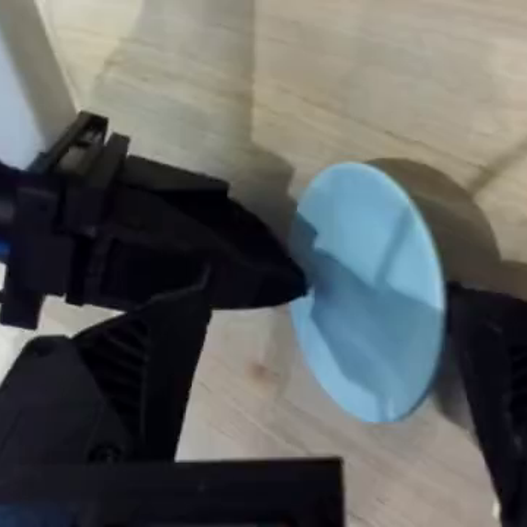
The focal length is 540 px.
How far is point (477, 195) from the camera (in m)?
0.235
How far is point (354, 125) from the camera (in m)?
0.258
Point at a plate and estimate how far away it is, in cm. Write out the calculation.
Position in the image: (368, 306)
Edges: (366, 164), (371, 420)
Span in pixels = √((371 − 366)² + (420 − 164)²) = 256 px
True span ≈ 11.3 cm
Depth = focal length × true span ÷ span in pixels = 540 × 11.3 ÷ 256 = 23.8 cm
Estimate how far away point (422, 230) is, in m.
0.207
